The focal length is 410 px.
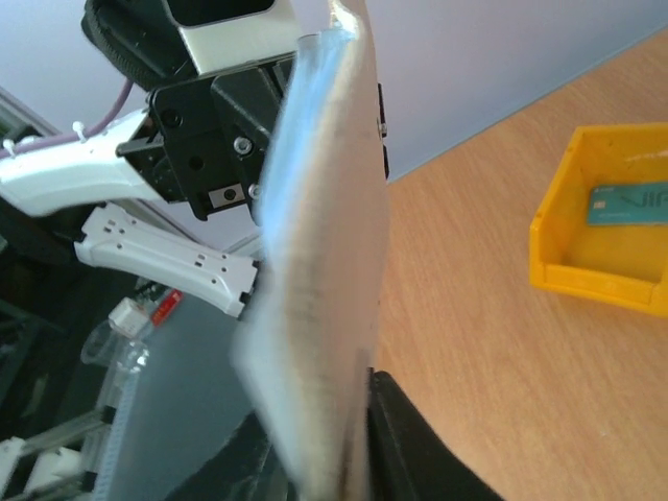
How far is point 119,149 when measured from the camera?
304 mm

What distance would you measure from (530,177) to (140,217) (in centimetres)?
63.5

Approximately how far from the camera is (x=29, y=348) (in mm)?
2901

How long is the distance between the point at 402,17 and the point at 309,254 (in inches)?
23.96

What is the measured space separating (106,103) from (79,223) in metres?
0.29

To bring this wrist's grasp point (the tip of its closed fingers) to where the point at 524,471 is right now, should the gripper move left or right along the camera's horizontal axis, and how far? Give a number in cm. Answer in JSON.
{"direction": "right", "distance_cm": 17.2}

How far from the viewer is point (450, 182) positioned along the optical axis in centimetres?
62.5

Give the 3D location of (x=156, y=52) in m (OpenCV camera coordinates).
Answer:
(-0.099, -0.110, 0.229)

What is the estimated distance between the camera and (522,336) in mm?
431

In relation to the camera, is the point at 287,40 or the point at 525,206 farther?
the point at 525,206

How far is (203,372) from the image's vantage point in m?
0.70

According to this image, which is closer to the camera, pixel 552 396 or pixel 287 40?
pixel 287 40

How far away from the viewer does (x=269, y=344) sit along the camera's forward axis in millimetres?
73

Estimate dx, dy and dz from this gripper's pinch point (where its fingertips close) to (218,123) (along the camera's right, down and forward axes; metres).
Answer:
(-0.048, -0.087, 0.079)

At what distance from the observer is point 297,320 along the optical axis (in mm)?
75

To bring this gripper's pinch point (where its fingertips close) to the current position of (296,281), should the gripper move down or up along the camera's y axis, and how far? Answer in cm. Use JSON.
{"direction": "up", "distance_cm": 2.7}

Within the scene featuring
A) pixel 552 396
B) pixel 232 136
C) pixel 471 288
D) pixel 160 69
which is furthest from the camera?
pixel 471 288

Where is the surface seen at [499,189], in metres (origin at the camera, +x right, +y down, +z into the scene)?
(0.231, -0.080, 0.562)

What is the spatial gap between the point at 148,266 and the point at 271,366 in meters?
0.43

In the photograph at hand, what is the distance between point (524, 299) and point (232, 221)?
1.857 ft

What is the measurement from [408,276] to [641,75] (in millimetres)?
402

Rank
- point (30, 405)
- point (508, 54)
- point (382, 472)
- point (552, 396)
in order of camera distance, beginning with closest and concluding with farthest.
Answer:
point (382, 472) < point (552, 396) < point (508, 54) < point (30, 405)

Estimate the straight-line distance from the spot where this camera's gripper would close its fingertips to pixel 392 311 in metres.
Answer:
0.46

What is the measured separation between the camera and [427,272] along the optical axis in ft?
1.81

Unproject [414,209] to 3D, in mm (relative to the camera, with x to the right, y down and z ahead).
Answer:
(130, -59, 637)

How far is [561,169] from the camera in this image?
0.43 metres

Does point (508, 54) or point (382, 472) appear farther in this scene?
point (508, 54)
